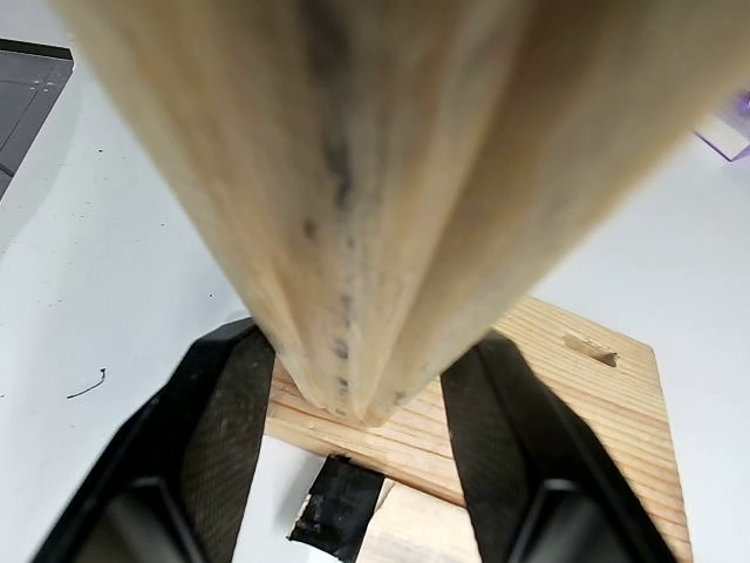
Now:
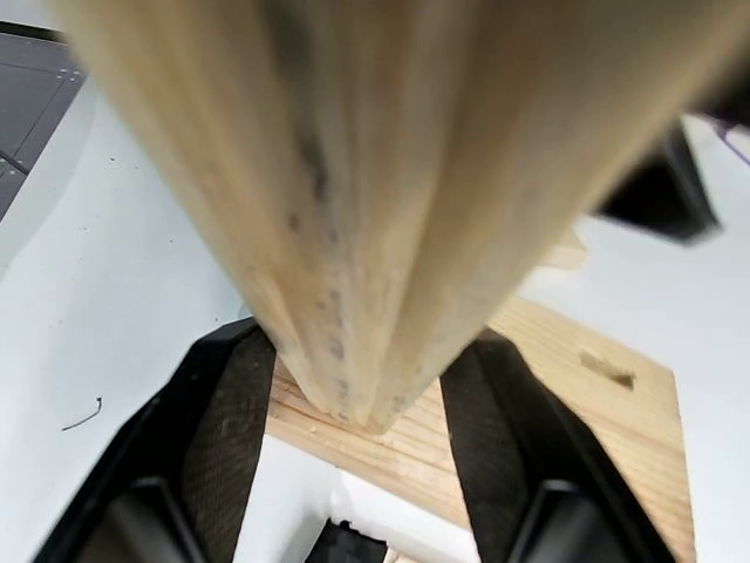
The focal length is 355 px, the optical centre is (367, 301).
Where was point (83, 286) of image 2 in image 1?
[79, 268]
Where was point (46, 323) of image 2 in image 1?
[45, 302]
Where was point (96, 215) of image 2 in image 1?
[87, 202]
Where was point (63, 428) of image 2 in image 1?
[68, 396]
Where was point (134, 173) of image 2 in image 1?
[121, 163]
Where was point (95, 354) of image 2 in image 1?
[94, 329]
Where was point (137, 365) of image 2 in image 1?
[136, 337]
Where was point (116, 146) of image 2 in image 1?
[103, 138]
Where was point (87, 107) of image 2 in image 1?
[72, 103]
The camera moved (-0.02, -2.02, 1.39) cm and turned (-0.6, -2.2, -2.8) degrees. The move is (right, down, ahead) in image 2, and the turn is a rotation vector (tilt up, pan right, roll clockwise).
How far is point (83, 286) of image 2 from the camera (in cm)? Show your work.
Same point in image 1: (79, 268)
Lens distortion: small
With the camera's turn undone = (79, 268) rotated by (0.6, 2.2, 2.8) degrees = (103, 252)
Parallax in y = 252 − 286 = -34 px
Pixels from centre = 252 − 301 = -49 px
Depth = (focal length × move down − pixels from centre × move ahead) ÷ parallax = (355 × (-2.02) − (-49) × 1.39) ÷ (-34) = (-717.1 − (-68.11)) ÷ (-34) = -648.99 ÷ (-34) = 19.1 cm
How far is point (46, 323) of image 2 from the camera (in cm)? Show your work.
Same point in image 1: (45, 302)
Lens distortion: small
With the camera's turn undone = (45, 302) rotated by (0.6, 2.2, 2.8) degrees = (69, 283)
Parallax in y = 283 − 323 = -40 px
Pixels from centre = 283 − 301 = -18 px
Depth = (focal length × move down − pixels from centre × move ahead) ÷ parallax = (355 × (-2.02) − (-18) × 1.39) ÷ (-40) = (-717.1 − (-25.02)) ÷ (-40) = -692.08 ÷ (-40) = 17.3 cm
